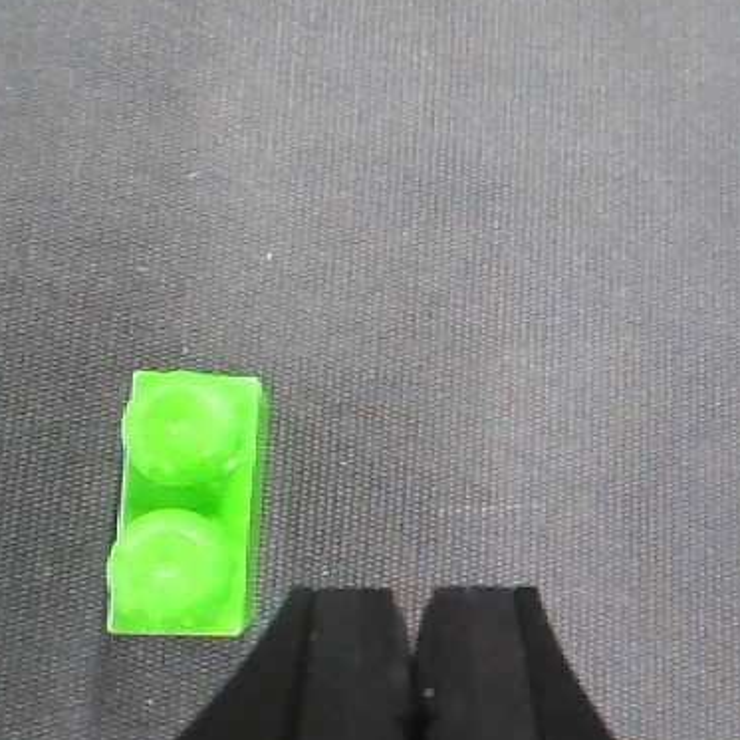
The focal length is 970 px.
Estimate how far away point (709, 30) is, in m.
0.306
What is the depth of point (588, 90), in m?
0.299
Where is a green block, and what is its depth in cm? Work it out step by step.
Pixel: (183, 556)
Endpoints: (177, 632), (197, 373)
Size in pixels = sqrt((197 - 177)^2 + (632 - 373)^2) = 260 px
Real size: about 5.9 cm
Distance from the camera = focal length * real size / size in pixels = 970 * 5.9 / 260 = 22.0 cm
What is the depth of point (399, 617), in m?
0.102
